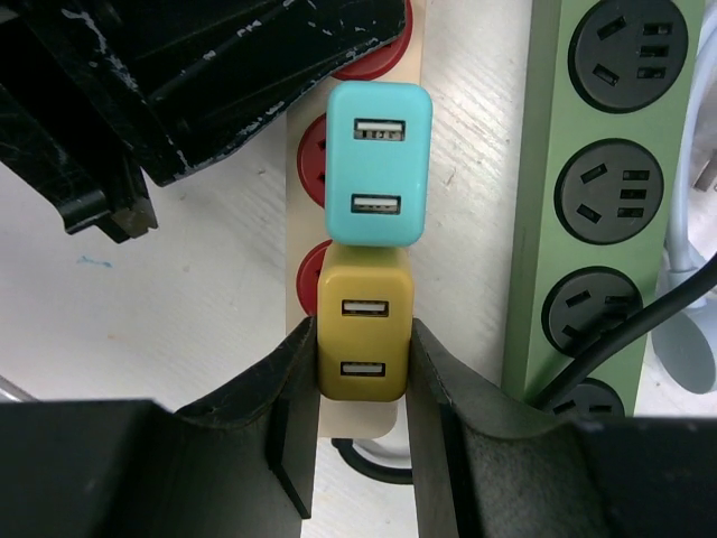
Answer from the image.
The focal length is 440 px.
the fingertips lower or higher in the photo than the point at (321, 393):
higher
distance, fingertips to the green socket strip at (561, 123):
9.7 centimetres
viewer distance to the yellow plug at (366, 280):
12.0 centimetres
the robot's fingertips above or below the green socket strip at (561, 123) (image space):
below
